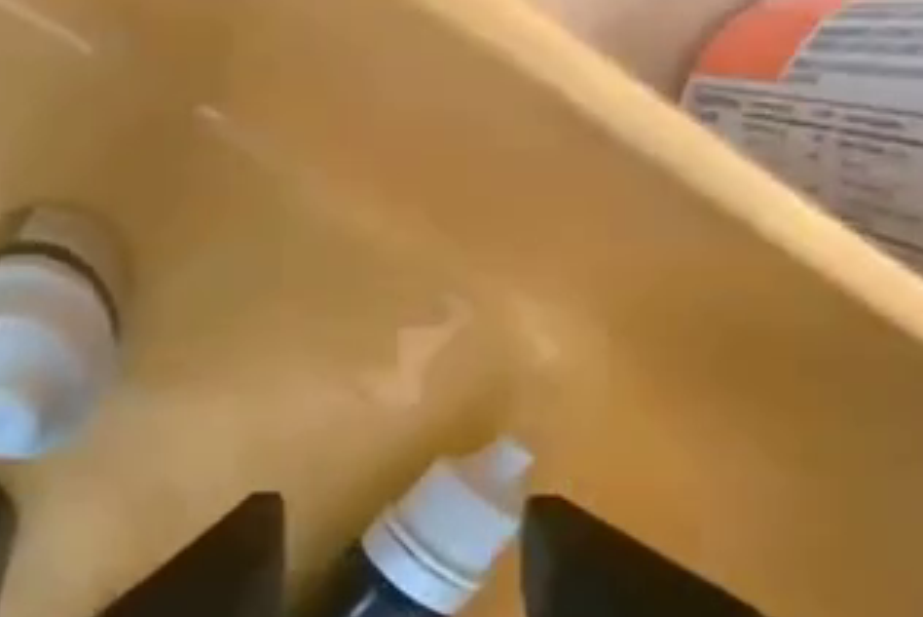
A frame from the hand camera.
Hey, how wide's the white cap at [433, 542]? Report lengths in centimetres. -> 1.5 centimetres wide.
